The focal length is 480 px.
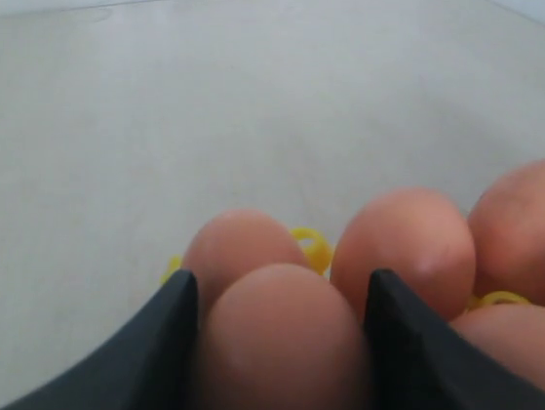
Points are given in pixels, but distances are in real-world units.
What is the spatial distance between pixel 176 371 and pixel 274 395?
2.5cm

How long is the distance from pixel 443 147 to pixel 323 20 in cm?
25.0

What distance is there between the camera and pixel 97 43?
45.2cm

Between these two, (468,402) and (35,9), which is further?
(35,9)

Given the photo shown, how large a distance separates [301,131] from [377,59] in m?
0.137

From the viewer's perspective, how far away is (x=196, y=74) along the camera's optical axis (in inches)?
15.41

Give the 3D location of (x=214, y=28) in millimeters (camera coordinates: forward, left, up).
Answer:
(475, 59, 176)

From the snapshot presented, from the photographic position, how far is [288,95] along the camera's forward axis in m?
0.356

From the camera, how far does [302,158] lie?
289 millimetres

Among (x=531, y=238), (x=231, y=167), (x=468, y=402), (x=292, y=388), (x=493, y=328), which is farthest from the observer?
(x=231, y=167)

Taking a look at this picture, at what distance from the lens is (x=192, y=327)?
0.374 ft

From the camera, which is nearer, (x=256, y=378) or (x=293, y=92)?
(x=256, y=378)

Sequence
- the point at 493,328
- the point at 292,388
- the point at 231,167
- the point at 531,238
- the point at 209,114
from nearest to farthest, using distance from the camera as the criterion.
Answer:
the point at 292,388 < the point at 493,328 < the point at 531,238 < the point at 231,167 < the point at 209,114

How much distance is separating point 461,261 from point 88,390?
10.8 centimetres

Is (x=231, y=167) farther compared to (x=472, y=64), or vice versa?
(x=472, y=64)

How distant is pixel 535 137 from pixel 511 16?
239mm

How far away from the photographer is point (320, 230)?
237 mm

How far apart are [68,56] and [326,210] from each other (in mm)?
308

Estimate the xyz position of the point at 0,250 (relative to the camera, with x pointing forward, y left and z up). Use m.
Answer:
(0.237, 0.129, -0.021)

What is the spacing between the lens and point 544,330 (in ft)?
0.349

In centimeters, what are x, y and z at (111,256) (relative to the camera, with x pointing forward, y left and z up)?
(23.0, 7.5, -2.4)

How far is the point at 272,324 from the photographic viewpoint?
9.4cm

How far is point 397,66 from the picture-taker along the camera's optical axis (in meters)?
0.388
